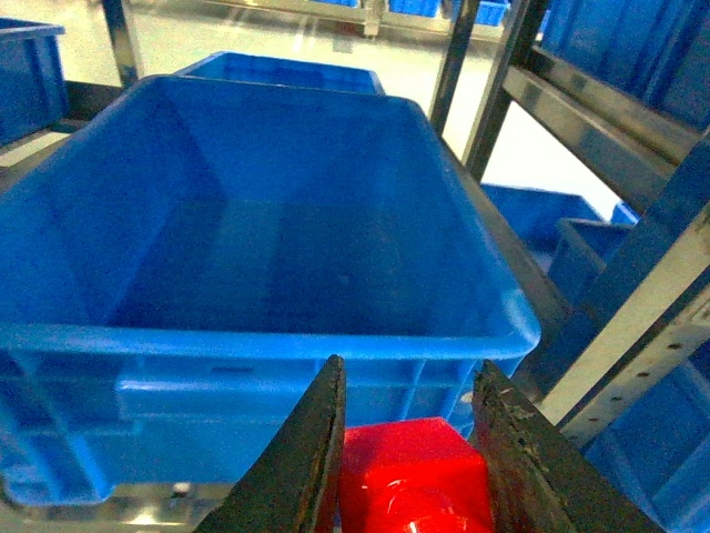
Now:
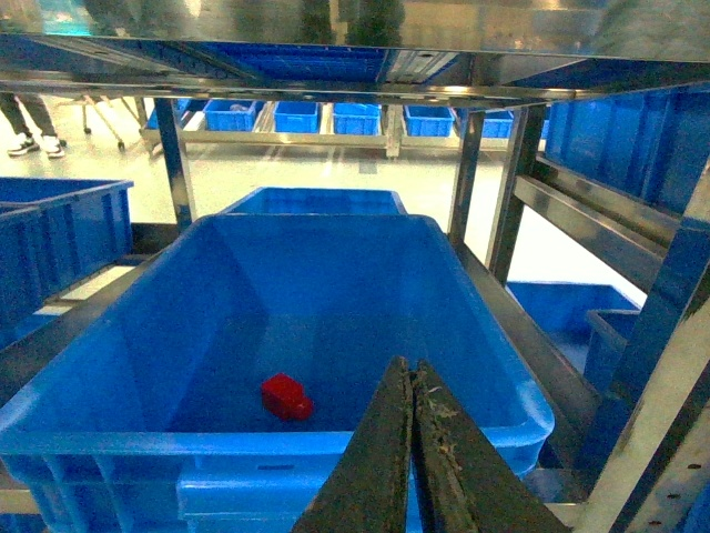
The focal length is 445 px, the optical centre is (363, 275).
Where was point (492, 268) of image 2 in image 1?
[468, 167]
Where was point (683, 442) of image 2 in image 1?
[640, 353]
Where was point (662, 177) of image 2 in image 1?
[671, 77]
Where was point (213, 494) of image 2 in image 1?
[159, 395]
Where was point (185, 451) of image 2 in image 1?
[124, 349]
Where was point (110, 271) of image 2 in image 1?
[43, 137]
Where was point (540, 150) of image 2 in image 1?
[537, 39]
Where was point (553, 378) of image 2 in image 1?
[522, 284]
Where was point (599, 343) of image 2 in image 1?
[566, 253]
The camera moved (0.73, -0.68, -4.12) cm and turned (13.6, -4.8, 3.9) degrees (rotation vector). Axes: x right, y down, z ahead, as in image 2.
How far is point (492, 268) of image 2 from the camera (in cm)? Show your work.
In image 1: (468, 167)
Lens distortion: small
Corrected for the turn = (468, 167) rotated by (-13.6, 4.8, -3.9) degrees = (500, 265)
Disparity in x = 500 - 492 = 8 px, too small to triangulate
Depth: about 106.8 cm
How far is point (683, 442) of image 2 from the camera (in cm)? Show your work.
In image 1: (640, 353)
Lens distortion: small
Corrected for the turn = (640, 353) rotated by (-13.6, 4.8, -3.9) degrees = (727, 454)
Disparity in x = 727 - 683 = 44 px
Pixels from centre = 727 - 363 = 364 px
Depth = (focal length * move right - pixels from centre * move ahead) / disparity = (445 * 0.73 - 364 * (-4.12)) / 44 = (324.85 - (-1499.68)) / 44 = 1824.53 / 44 = 41.5 cm
